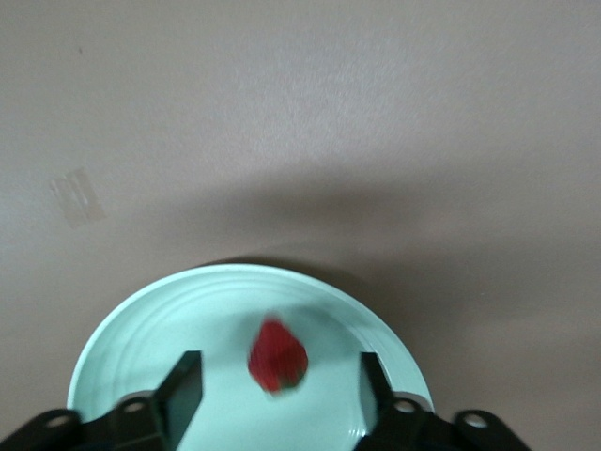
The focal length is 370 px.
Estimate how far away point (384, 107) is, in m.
0.181
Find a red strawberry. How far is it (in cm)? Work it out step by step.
Position in the image: (278, 362)
Edge pixels: (256, 338), (298, 383)
Size in pixels = sqrt((298 - 256)^2 + (383 - 338)^2) = 62 px
Physical size ≈ 3.1 cm
Depth = focal length * physical size / size in pixels = 370 * 3.1 / 62 = 18.5 cm
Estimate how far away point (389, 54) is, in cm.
17.7
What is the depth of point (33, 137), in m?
0.192
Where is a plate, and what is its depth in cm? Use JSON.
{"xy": [208, 309], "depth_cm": 19.9}
